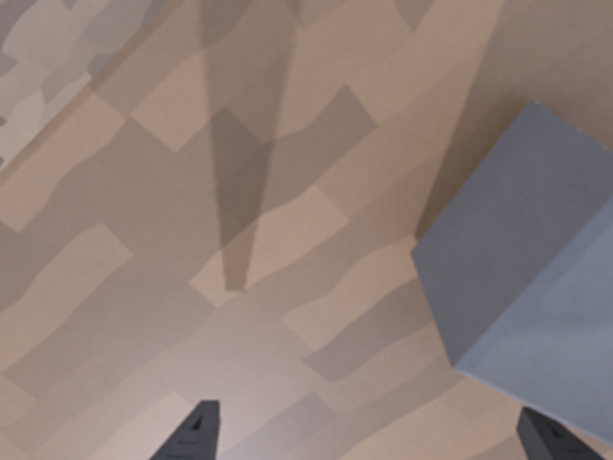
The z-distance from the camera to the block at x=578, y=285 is 0.071 metres.
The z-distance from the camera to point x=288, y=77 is 0.093 metres.
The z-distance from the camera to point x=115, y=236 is 0.107 metres.
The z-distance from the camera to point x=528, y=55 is 0.092 metres.
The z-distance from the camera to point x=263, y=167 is 0.100 metres.
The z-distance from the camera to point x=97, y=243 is 0.107 metres.
